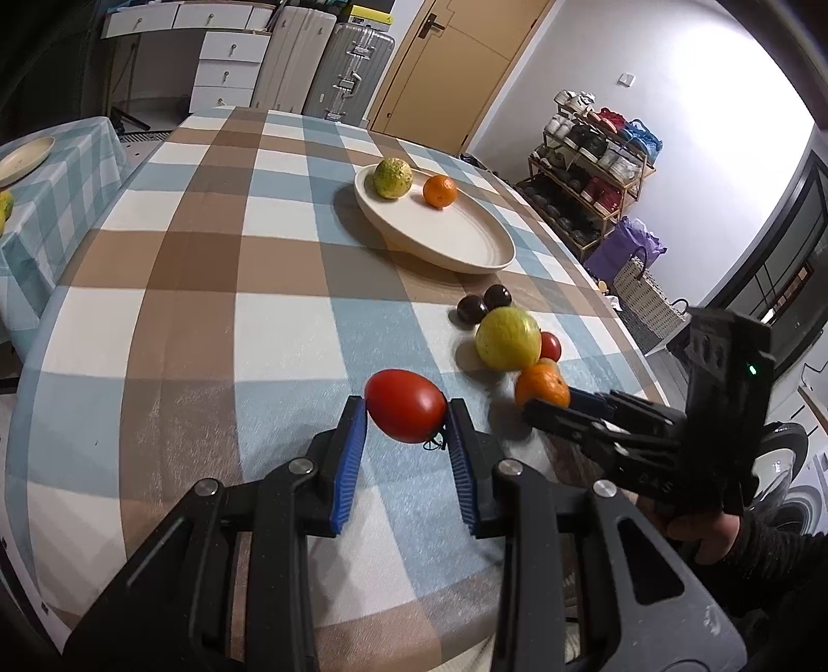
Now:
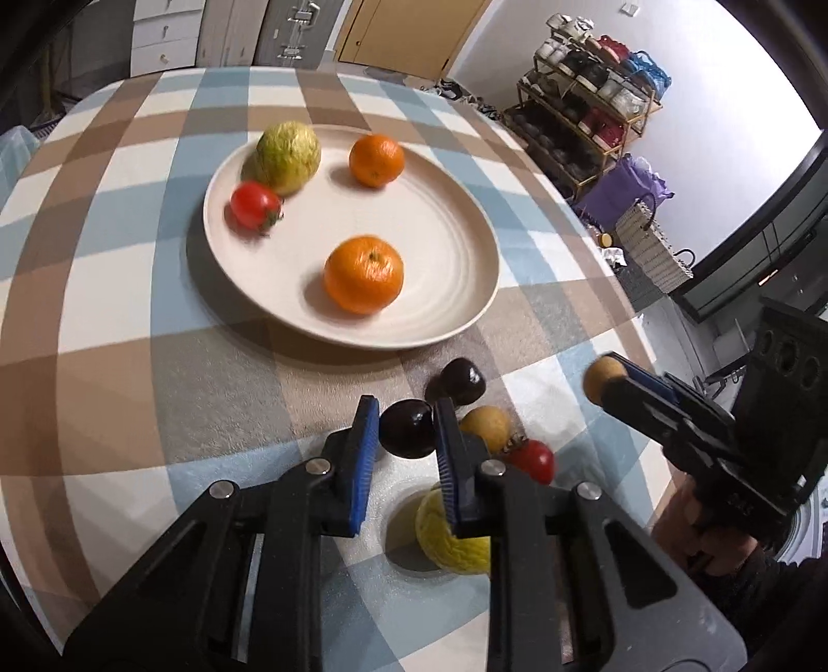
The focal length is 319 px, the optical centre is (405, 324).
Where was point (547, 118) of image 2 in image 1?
[554, 189]
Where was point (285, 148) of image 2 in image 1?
[396, 170]
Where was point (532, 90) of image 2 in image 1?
[541, 164]
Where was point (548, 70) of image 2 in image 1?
[556, 144]
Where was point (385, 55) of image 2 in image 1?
[410, 128]
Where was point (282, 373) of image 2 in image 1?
[401, 274]
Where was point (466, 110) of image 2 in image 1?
[488, 176]
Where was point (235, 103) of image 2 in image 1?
[335, 144]
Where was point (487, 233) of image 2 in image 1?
[507, 237]
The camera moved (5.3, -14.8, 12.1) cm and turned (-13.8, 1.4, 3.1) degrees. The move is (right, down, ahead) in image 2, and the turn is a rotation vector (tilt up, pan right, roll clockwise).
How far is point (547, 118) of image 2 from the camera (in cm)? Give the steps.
In image 1: (554, 189)
Lens distortion: too large to triangulate
Depth by eye ≈ 158.0 cm
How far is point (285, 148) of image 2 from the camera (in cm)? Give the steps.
In image 1: (396, 170)
Lens distortion: too large to triangulate
Depth by eye ≈ 18.7 cm
